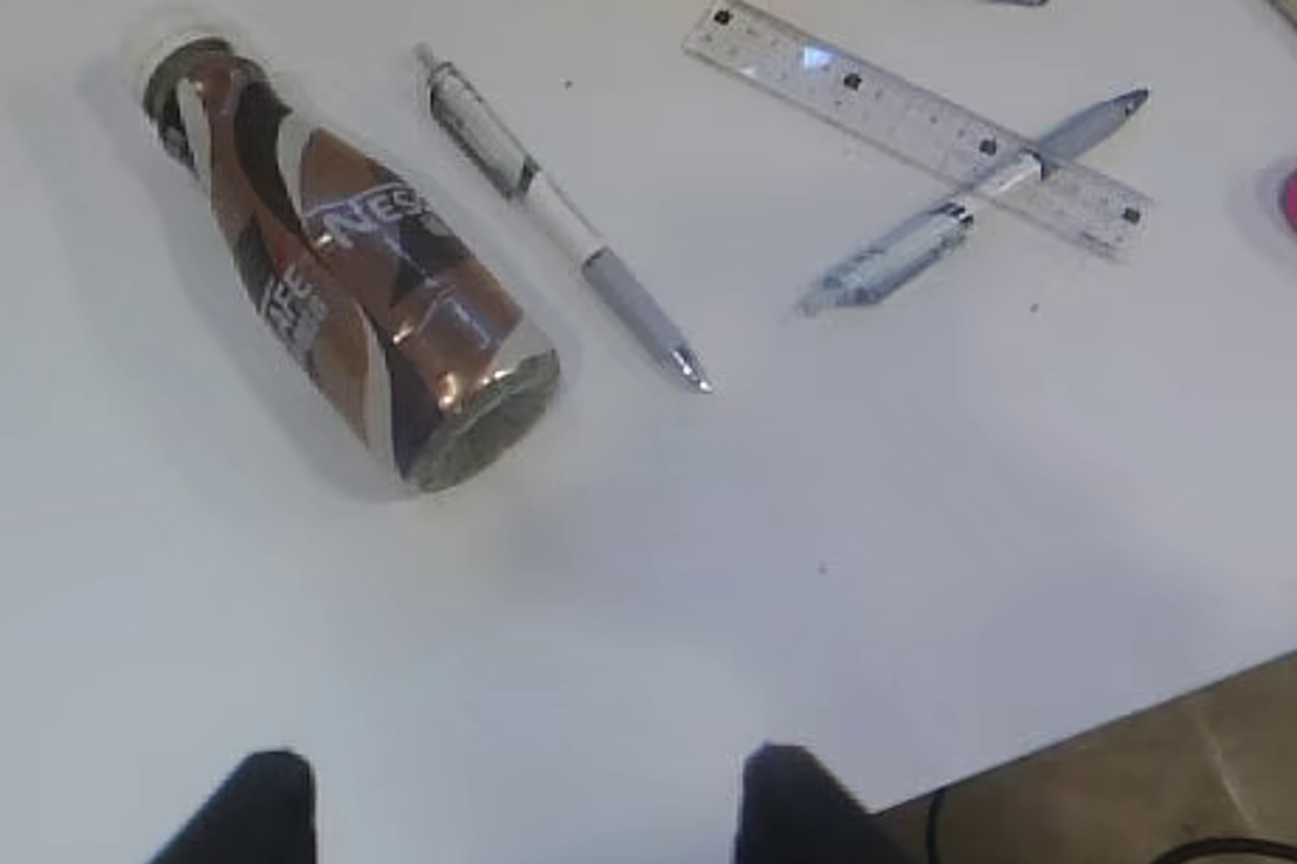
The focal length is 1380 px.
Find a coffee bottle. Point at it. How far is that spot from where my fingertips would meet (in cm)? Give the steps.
Where the fingertips would meet: pixel (528, 846), depth ≈ 12.0 cm
Coffee bottle: pixel (434, 367), depth ≈ 36.2 cm
Ahead = object depth − fingertip depth = 36.2 − 12.0 = 24.2 cm
Right of the fingertips ≈ -2.0 cm
Down from the fingertips ≈ -6.2 cm
Distance = √(ahead² + right² + down²) = √(24.2² + (-2.0)² + (-6.2)²) = 25.1 cm
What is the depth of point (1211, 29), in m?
0.490
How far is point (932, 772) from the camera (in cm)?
39.8
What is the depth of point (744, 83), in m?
0.468
